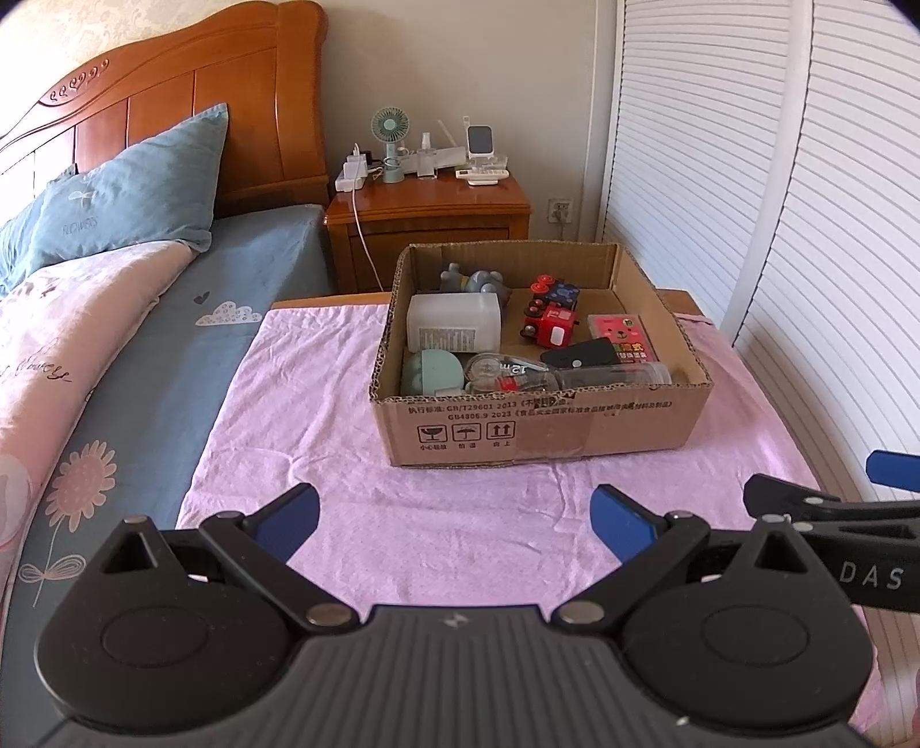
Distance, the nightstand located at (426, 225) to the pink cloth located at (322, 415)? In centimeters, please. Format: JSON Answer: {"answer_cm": 66.9}
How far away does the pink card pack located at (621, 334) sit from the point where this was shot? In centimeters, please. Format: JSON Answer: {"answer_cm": 39.3}
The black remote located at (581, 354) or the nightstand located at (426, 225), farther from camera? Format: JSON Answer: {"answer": "nightstand"}
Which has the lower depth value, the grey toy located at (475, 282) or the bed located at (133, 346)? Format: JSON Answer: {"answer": "grey toy"}
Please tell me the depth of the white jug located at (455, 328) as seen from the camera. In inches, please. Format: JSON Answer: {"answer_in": 14.5}
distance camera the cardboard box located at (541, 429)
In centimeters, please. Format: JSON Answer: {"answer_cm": 29.9}
